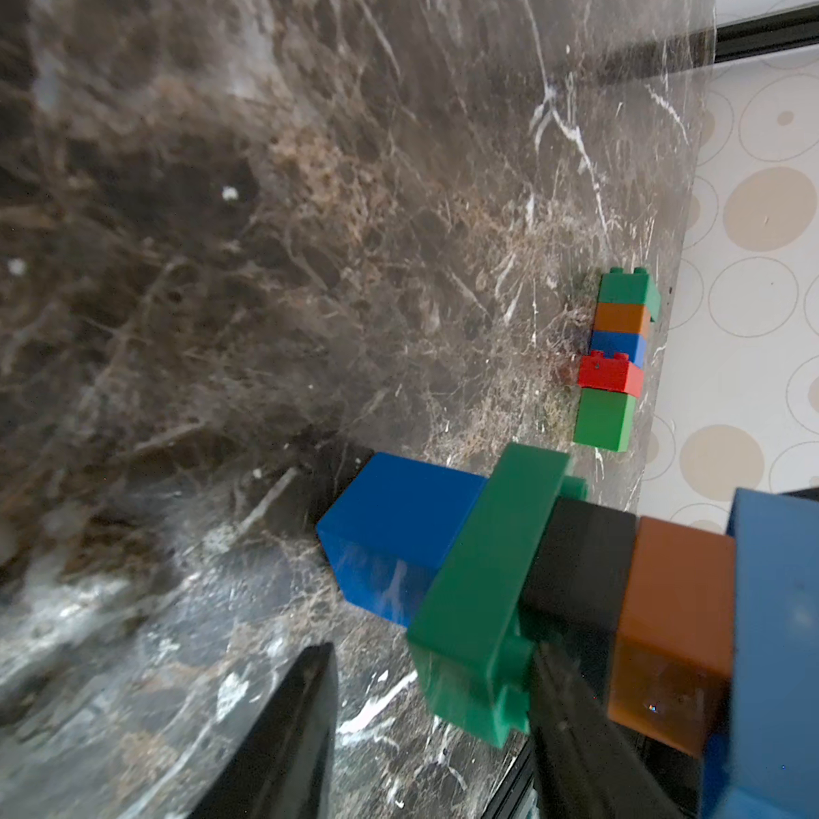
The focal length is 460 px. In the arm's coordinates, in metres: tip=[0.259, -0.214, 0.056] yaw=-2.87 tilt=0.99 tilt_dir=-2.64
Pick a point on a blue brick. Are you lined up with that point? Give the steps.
Blue brick: at (386, 533)
Where the gripper would land if lowered straight down: (428, 669)
Error right in the image ~ 0.020 m (measured parallel to the ground, though from here the point appears left of the landing spot)
Error up in the image ~ 0.012 m
Image right, in the arm's axes = (cos(yaw), sin(yaw)) = (cos(-2.87), sin(-2.87)) = (-0.963, -0.268)
Image up, in the arm's axes = (-sin(yaw), cos(yaw)) = (0.268, -0.963)
Move = error right * image right + error up * image up = 0.020 * (-0.963, -0.268) + 0.012 * (0.268, -0.963) = (-0.016, -0.017) m
New position = tip + move = (0.259, -0.214) + (-0.016, -0.017) = (0.243, -0.231) m
Length of the move = sqrt((-0.016)**2 + (-0.017)**2) = 0.023 m
Lined up (within 0.02 m)? 0.023 >= 0.02, so no
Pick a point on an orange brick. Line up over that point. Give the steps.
Orange brick: at (673, 658)
Where the gripper would land if lowered straight down: (428, 669)
Error right in the image ~ 0.018 m
Error up in the image ~ 0.010 m
Image right, in the arm's axes = (cos(yaw), sin(yaw)) = (cos(-2.87), sin(-2.87)) = (-0.963, -0.268)
Image up, in the arm's axes = (-sin(yaw), cos(yaw)) = (0.268, -0.963)
Move = error right * image right + error up * image up = 0.018 * (-0.963, -0.268) + 0.010 * (0.268, -0.963) = (-0.015, -0.014) m
New position = tip + move = (0.259, -0.214) + (-0.015, -0.014) = (0.244, -0.228) m
Length of the move = sqrt((-0.015)**2 + (-0.014)**2) = 0.021 m
Already lined up (within 0.02 m)? 0.021 >= 0.02, so no
